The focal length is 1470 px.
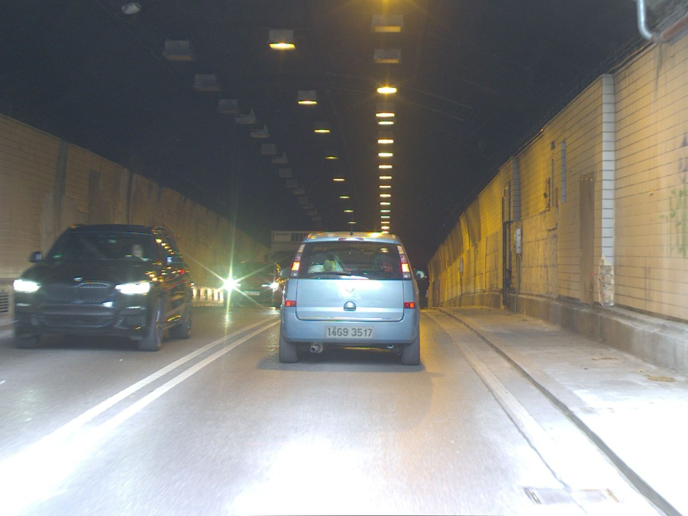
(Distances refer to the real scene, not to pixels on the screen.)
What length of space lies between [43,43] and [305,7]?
14.2ft

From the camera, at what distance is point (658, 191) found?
17.7 meters

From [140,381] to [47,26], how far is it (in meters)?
9.43

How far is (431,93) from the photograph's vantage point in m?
32.6

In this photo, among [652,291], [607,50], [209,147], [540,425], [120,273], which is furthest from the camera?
[209,147]

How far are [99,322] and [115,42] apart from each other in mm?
7851

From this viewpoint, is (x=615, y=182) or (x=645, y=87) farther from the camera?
(x=615, y=182)

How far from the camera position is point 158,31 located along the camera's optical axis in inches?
1009

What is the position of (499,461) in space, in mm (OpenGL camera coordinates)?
(1068, -1383, -10085)

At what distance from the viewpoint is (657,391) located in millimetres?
13677

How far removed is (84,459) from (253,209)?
54762 millimetres

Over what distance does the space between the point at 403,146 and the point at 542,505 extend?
38923mm

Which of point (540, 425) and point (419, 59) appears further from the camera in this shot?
point (419, 59)

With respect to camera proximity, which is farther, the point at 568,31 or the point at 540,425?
the point at 568,31

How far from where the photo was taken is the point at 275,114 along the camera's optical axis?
4074 cm

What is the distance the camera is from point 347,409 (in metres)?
12.9

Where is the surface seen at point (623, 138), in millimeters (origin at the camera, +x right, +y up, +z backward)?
(3816, 1617, -20066)

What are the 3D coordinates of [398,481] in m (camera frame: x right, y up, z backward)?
(0.34, -1.38, -9.17)

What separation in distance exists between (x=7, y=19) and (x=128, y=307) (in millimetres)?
5053

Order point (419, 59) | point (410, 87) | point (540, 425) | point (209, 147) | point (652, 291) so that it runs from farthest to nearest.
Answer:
point (209, 147)
point (410, 87)
point (419, 59)
point (652, 291)
point (540, 425)

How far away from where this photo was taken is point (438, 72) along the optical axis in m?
29.4

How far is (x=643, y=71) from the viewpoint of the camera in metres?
18.6

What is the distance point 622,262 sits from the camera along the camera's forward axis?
20.1 metres
